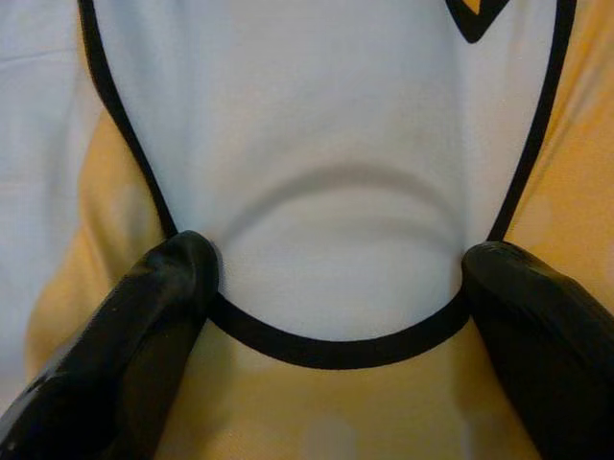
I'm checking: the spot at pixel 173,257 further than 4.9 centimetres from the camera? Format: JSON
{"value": true}
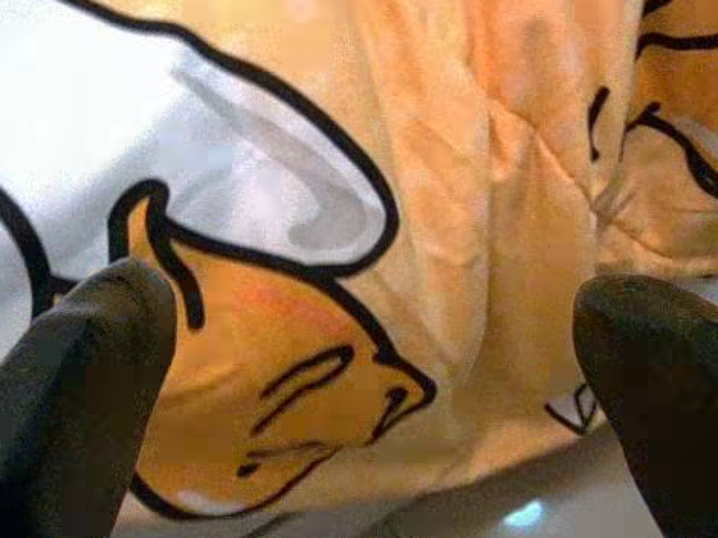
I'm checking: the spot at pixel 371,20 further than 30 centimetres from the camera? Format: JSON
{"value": false}
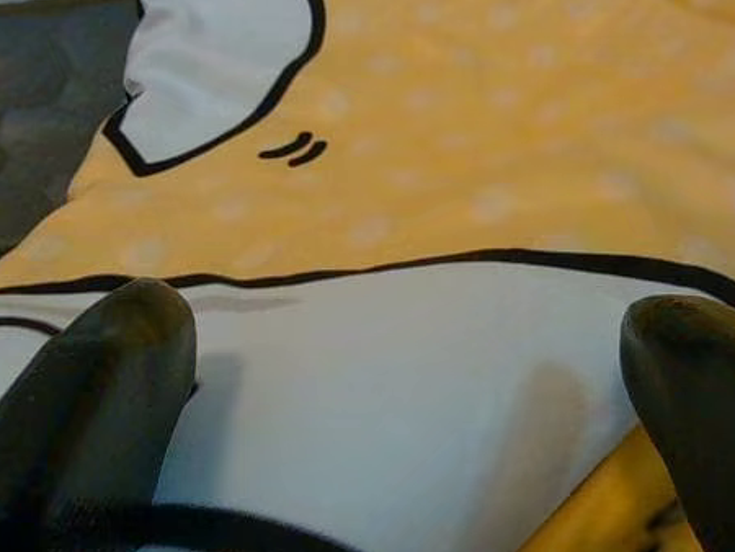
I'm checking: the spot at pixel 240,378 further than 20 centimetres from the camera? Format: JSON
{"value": false}
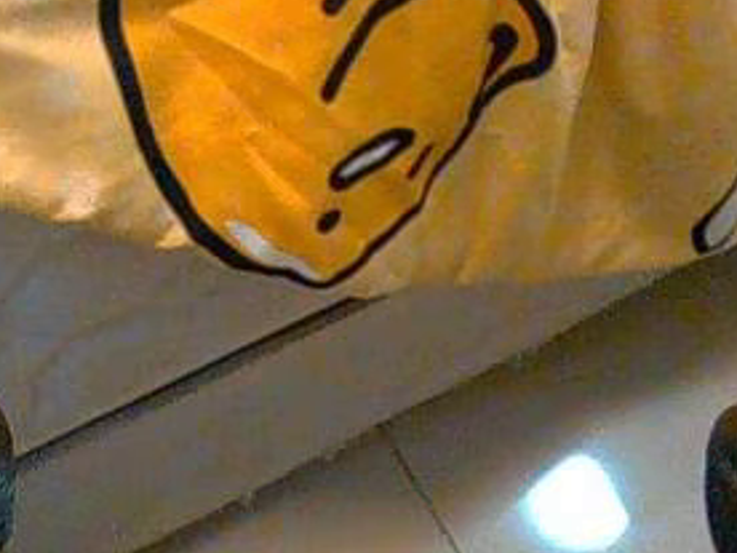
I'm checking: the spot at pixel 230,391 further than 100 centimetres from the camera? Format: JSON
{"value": false}
